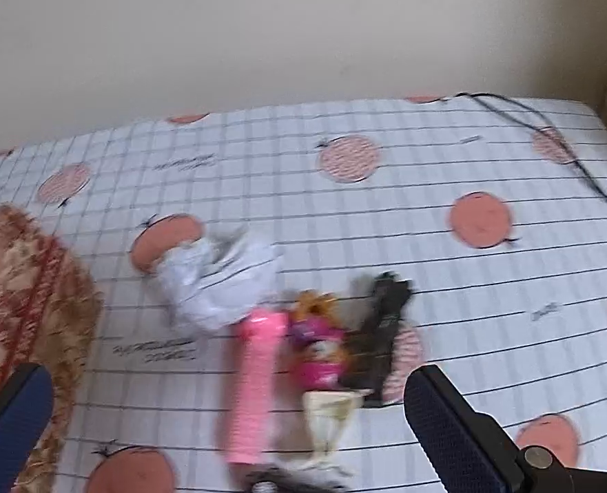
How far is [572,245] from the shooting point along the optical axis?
1.098 feet

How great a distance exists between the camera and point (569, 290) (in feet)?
1.014

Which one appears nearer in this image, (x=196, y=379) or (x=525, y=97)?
(x=196, y=379)

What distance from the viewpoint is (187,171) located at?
42.3cm

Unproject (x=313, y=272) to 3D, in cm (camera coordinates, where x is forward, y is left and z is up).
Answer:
(34.0, -0.9, -2.1)

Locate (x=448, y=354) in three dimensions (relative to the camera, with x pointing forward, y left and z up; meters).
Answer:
(0.289, -0.108, -0.078)

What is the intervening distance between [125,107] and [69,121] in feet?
0.291

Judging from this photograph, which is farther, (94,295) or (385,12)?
(385,12)

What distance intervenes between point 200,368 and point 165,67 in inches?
13.31

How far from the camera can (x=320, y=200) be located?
1.262ft

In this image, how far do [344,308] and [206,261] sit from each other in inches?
4.31

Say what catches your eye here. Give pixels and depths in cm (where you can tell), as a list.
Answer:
- black cable [583, 176]
- small doll [314, 348]: 27.9 cm
- table [493, 307]: 30.7 cm
- pink stick [253, 383]: 27.0 cm

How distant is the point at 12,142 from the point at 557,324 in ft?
2.273

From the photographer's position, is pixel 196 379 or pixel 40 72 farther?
pixel 40 72

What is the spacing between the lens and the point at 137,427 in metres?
0.269

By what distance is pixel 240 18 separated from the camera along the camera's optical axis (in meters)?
0.404

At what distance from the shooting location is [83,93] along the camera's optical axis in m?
0.445

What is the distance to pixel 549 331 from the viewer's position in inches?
11.45
